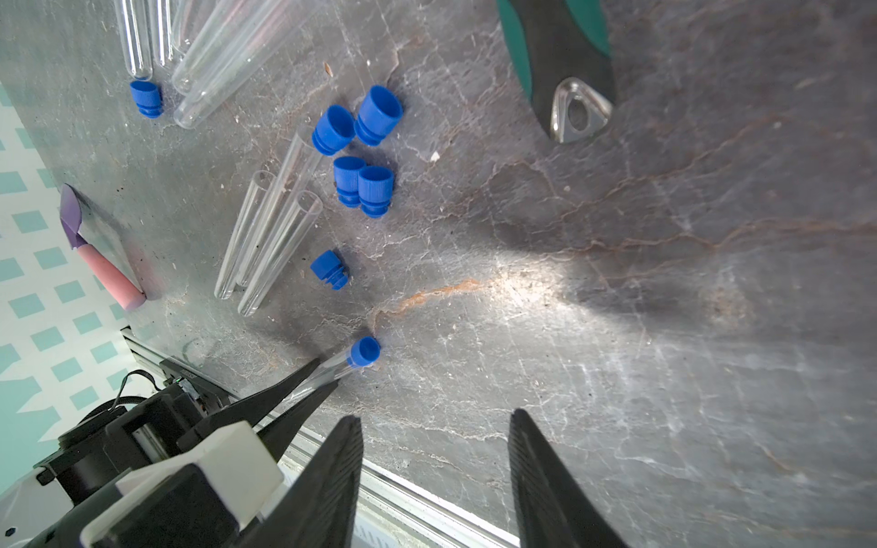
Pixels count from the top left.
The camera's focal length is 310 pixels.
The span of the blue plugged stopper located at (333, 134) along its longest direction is 2.2 cm.
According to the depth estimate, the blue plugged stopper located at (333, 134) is 13.7 cm from the camera.
